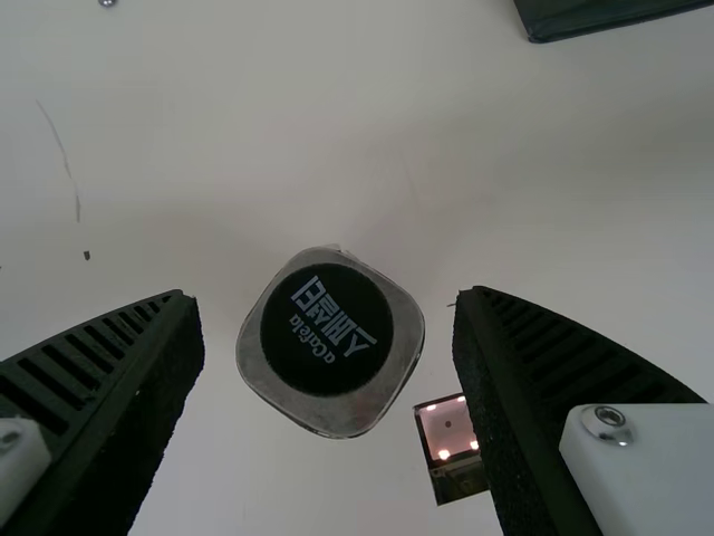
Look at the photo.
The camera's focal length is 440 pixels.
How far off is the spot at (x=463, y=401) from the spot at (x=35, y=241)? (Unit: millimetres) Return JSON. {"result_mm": 307}
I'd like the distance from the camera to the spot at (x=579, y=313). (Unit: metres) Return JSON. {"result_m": 0.295}
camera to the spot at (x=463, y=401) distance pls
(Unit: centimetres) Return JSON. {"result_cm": 28.0}
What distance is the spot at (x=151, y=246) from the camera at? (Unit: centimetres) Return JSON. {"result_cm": 29.6}
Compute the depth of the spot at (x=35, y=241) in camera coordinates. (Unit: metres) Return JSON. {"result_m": 0.294}
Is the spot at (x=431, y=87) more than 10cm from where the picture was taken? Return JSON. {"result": true}
